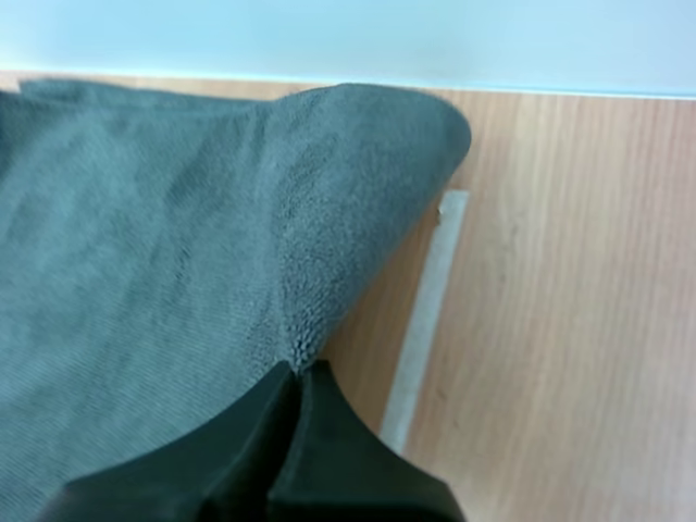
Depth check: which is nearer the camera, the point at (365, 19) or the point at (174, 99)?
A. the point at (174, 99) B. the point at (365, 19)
B
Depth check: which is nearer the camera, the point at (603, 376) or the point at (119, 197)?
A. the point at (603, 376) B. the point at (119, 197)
A
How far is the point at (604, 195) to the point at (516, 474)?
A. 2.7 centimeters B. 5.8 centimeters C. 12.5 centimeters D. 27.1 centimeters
C
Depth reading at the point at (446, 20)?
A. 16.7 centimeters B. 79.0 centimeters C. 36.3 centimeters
A
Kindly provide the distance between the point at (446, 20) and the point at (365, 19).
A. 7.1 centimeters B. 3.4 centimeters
B
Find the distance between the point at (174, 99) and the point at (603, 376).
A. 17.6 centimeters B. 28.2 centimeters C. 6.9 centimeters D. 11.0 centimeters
B
